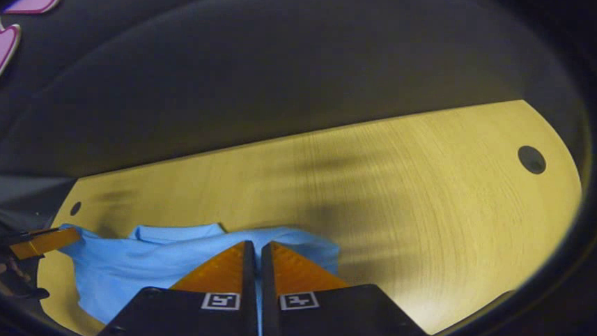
The depth at the shirt seen at (x=136, y=266) is 19.3 centimetres.
The segment joining pixel (x=114, y=65) and the shirt seen at (x=136, y=266) has a length of 27.1 centimetres.
Of pixel (x=324, y=134) and pixel (x=379, y=87), the camera is closer to pixel (x=379, y=87).
Pixel (x=94, y=69) sits 14.0 centimetres from the camera.
